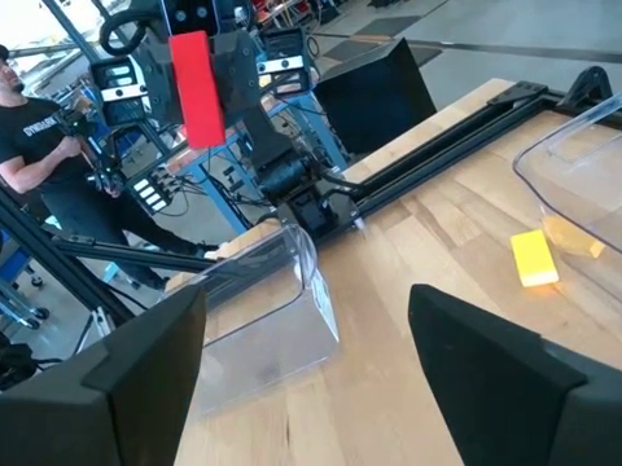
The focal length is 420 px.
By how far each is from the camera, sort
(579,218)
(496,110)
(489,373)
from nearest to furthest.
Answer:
(489,373) < (579,218) < (496,110)

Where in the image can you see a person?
[33, 143]

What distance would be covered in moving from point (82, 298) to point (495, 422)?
0.679m

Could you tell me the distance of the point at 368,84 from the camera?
2461 mm

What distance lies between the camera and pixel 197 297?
9.2cm

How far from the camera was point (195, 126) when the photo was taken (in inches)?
11.42

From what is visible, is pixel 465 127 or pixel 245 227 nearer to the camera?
pixel 465 127

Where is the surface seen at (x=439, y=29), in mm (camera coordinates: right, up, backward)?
(1259, 2008, -4218)

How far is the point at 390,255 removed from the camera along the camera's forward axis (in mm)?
554

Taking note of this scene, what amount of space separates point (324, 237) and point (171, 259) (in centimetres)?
23.8

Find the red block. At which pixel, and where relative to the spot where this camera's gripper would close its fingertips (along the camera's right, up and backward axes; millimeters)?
[197,88], offset (-80, 118, -175)

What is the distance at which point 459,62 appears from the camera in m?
3.292

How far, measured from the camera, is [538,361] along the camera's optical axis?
2.74 inches

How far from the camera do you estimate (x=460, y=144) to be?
638 millimetres

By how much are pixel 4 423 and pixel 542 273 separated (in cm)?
44.0

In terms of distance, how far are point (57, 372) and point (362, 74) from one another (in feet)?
8.477

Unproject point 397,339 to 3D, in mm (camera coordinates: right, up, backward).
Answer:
(88, -110, -443)

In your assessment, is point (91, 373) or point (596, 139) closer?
point (91, 373)

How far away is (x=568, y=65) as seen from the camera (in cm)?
245.4
